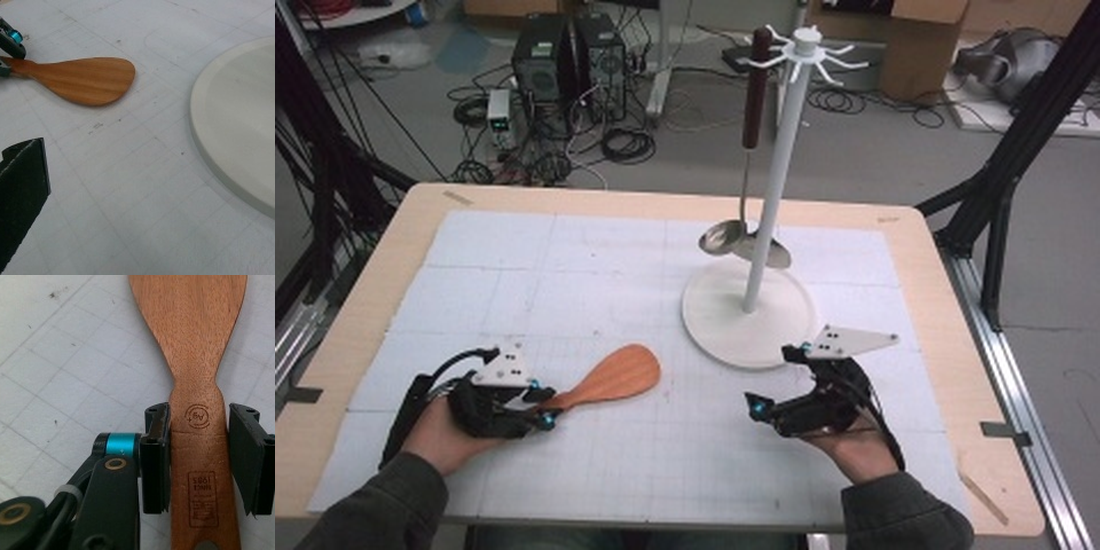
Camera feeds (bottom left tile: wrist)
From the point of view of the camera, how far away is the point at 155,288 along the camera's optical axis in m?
0.14

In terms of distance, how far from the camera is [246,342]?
13.5 centimetres

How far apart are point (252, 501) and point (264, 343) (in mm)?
100

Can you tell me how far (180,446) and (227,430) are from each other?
0.064 feet

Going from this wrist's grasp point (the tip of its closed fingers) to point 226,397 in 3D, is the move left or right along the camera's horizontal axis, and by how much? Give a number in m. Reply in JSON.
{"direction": "right", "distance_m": 0.019}

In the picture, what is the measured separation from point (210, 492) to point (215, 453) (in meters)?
0.01

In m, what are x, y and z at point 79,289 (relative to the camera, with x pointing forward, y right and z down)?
(0.168, -0.037, -0.080)

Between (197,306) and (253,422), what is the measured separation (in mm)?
74

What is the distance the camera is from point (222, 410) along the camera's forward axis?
96mm

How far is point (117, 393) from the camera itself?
13.3 centimetres

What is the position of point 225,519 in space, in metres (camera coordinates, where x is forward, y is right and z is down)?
(0.079, 0.029, 0.036)

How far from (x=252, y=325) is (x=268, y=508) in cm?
11.1

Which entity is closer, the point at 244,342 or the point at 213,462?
the point at 213,462

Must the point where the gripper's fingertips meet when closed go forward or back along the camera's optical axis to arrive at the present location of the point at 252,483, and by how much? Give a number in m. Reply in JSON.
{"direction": "back", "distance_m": 0.043}

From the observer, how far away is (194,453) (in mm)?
90

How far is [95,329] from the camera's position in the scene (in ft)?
0.50

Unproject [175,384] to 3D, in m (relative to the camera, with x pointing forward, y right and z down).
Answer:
(0.104, 0.016, -0.012)

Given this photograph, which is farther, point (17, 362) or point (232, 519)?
point (17, 362)

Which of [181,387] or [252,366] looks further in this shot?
[252,366]

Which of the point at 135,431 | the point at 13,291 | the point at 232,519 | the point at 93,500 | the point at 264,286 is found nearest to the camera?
the point at 93,500

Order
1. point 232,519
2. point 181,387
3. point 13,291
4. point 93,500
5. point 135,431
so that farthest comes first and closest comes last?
point 13,291, point 135,431, point 181,387, point 232,519, point 93,500

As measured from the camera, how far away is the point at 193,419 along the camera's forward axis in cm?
9.6

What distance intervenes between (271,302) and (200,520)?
0.14 meters

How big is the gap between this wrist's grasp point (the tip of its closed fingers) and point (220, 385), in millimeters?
31

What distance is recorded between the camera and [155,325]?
0.417 ft

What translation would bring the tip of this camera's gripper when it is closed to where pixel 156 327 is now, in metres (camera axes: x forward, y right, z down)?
(0.015, -0.017, -0.051)

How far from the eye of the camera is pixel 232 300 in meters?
0.12
